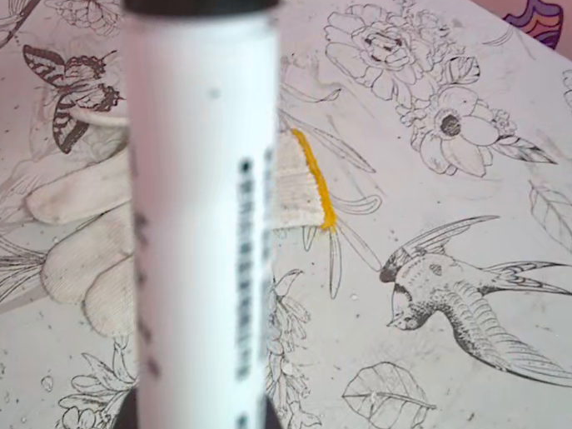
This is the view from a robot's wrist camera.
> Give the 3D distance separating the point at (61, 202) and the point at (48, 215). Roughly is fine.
11mm
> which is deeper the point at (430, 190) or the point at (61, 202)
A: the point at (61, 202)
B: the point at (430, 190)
B
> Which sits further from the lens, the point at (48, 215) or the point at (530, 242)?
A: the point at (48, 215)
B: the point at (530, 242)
B
